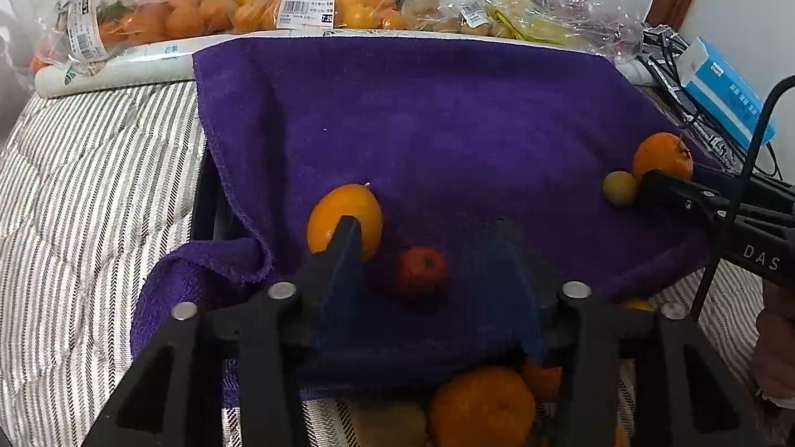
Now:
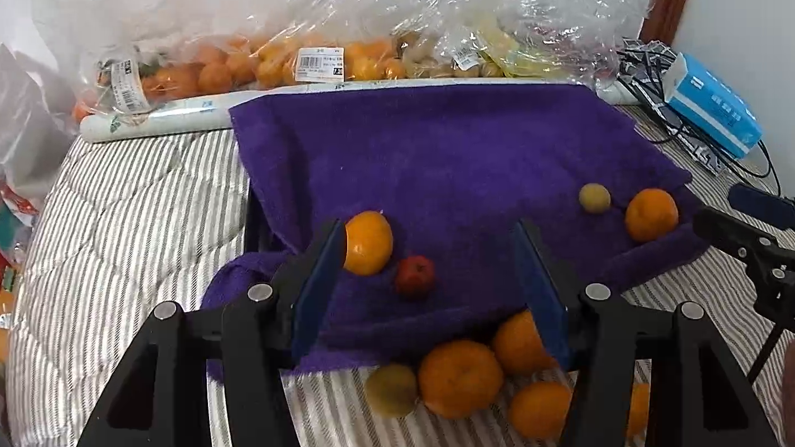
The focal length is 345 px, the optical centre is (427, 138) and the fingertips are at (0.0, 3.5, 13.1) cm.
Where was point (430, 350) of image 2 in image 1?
[448, 379]
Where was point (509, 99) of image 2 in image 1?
[524, 63]
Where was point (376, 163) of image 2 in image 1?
[370, 125]
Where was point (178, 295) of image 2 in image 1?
[118, 286]
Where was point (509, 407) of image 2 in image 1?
[543, 445]
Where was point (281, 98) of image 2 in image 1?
[257, 42]
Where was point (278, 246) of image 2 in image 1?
[238, 232]
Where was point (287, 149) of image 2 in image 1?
[260, 103]
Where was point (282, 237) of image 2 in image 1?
[244, 219]
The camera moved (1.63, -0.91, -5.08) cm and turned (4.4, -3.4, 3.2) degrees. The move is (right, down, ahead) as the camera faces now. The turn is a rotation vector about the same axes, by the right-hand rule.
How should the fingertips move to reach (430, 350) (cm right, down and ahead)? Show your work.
In image 1: (448, 379)
Lens distortion: too large to triangulate
Depth by eye ~ 14.4 cm
Right of the camera ~ 0.1 cm
Down from the camera ~ 10.2 cm
From the fingertips = (right, down, depth) - fingertips = (0.1, 10.2, 14.4) - (0.0, 3.5, 13.1) = (0.1, 6.7, 1.3) cm
Between the fingers? no
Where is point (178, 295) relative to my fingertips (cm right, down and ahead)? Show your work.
In image 1: (118, 286)
Lens distortion: too large to triangulate
Depth by eye ~ 15.9 cm
Right of the camera ~ -15.8 cm
Down from the camera ~ 10.0 cm
From the fingertips = (right, down, depth) - fingertips = (-15.8, 10.0, 15.9) - (0.0, 3.5, 13.1) = (-15.8, 6.5, 2.8) cm
Between the fingers? no
